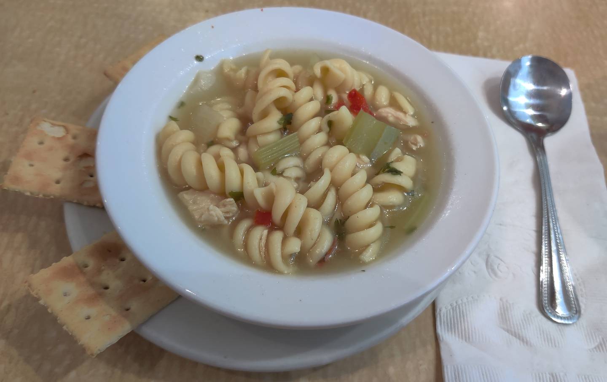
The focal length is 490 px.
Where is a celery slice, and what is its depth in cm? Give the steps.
Position in the image: (369, 136)
Edge pixels: (346, 134), (395, 140)
Span in the image = sqrt((395 - 346)^2 + (140 - 134)^2) = 49 px
Physical span: about 2.5 cm
Distance from the camera = focal length * physical span / span in the image = 490 * 2.5 / 49 = 25.0 cm
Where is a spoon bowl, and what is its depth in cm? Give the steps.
Position in the image: (536, 95)
Edge pixels: (521, 57), (550, 133)
Span in the image = sqrt((550 - 521)^2 + (133 - 57)^2) = 81 px
Physical span: about 5.1 cm
Distance from the camera = focal length * physical span / span in the image = 490 * 5.1 / 81 = 30.9 cm
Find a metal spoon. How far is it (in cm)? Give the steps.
Position in the image: (538, 121)
Edge pixels: (530, 55), (561, 322)
Span in the image = sqrt((561 - 530)^2 + (322 - 55)^2) = 269 px
Physical span: about 16.2 cm
Distance from the camera = focal length * physical span / span in the image = 490 * 16.2 / 269 = 29.5 cm
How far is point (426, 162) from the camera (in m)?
0.241
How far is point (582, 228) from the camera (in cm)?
25.2
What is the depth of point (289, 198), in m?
0.208
